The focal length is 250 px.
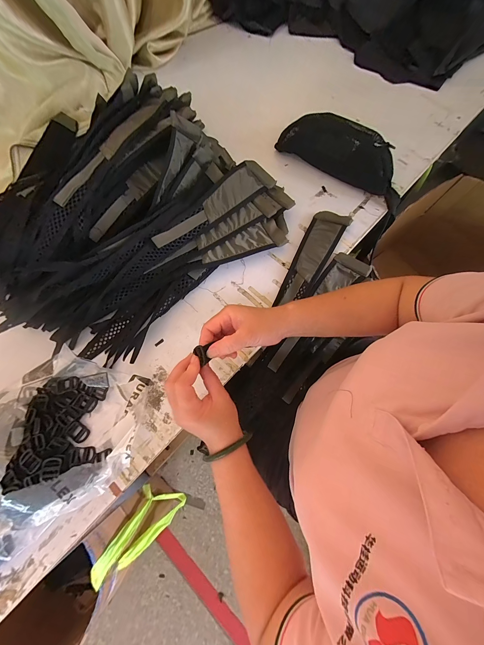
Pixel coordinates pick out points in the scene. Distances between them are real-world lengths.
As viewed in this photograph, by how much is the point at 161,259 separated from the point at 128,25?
0.615 m

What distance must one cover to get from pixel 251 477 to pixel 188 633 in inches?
45.12

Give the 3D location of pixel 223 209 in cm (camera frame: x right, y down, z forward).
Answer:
(-3.5, -23.5, 49.6)

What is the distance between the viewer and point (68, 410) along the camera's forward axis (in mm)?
458

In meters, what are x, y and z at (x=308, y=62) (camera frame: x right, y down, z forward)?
(0.220, -0.851, 0.746)

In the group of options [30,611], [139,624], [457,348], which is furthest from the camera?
[139,624]

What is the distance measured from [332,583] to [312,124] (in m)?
0.761

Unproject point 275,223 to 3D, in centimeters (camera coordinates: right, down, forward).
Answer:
(7.3, -21.5, 51.6)

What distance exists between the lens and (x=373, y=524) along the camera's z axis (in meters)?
0.196

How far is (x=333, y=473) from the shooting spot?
25.0 centimetres

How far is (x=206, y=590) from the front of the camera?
1005mm

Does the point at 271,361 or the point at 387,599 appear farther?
the point at 271,361

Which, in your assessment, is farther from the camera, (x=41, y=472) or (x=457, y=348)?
(x=41, y=472)

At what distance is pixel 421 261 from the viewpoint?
118.8 centimetres

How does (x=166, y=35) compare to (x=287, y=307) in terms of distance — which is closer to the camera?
(x=287, y=307)

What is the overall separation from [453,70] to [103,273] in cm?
109.7

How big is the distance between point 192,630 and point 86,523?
96.8 centimetres

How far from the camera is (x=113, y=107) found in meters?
0.462

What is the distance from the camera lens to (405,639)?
14.6 cm

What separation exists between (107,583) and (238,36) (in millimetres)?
1528

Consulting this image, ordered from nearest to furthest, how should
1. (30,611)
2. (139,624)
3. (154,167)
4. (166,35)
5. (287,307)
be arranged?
(287,307), (154,167), (166,35), (30,611), (139,624)

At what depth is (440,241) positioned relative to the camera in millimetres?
1033

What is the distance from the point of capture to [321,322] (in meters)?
0.359
